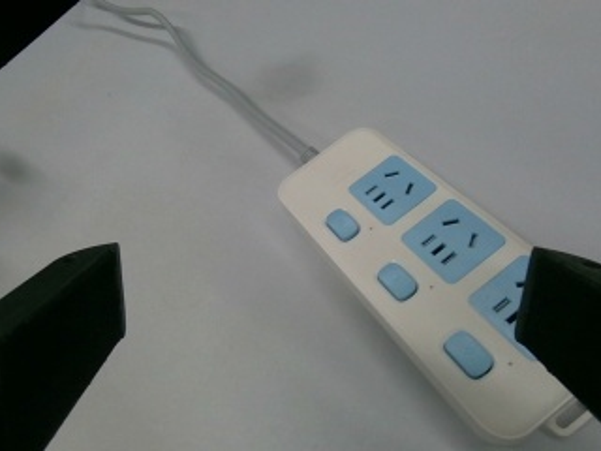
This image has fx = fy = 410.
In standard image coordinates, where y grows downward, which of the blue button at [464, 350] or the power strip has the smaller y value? The power strip
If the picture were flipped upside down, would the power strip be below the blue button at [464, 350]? Yes
